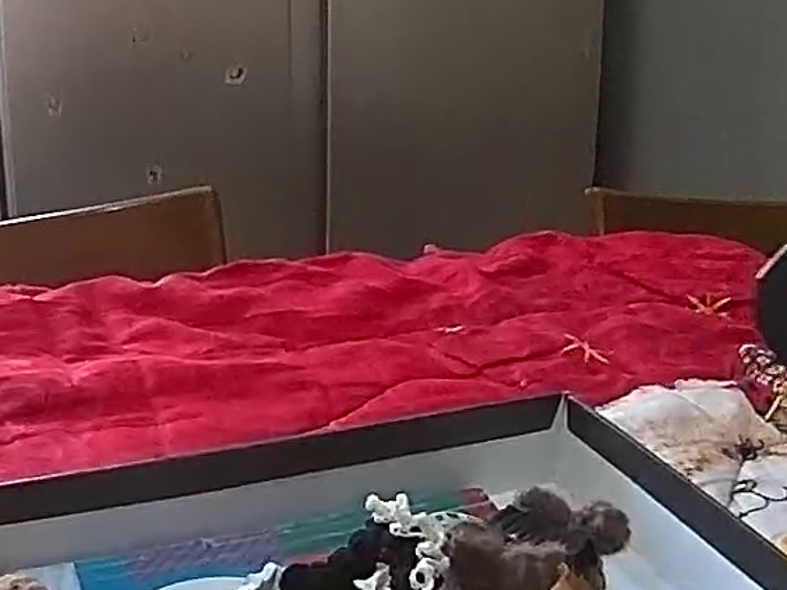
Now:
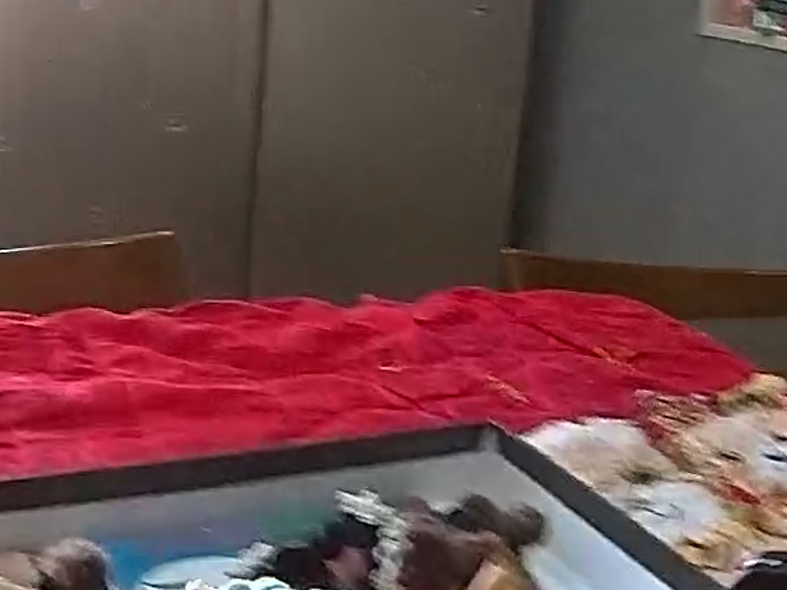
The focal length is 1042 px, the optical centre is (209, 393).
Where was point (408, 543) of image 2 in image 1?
[444, 560]
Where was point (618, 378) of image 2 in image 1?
[715, 331]
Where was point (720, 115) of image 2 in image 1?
out of view
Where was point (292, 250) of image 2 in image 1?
[366, 202]
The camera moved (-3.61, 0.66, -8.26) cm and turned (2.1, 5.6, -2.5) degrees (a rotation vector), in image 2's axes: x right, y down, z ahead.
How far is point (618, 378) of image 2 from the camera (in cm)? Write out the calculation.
In image 1: (715, 331)
Lens distortion: too large to triangulate
Estimated depth ≈ 64.5 cm
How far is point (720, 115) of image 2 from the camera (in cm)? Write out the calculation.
In image 1: out of view, so can't triangulate
Estimated depth ≈ 130.5 cm
